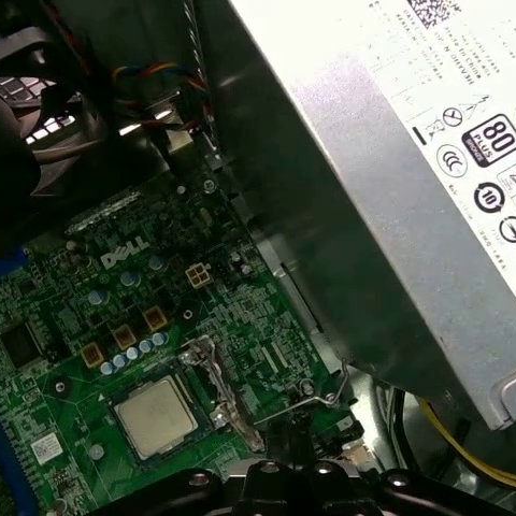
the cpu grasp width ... 1.4 inches
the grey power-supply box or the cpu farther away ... the cpu
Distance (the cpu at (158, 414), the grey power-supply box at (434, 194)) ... 6.9 inches
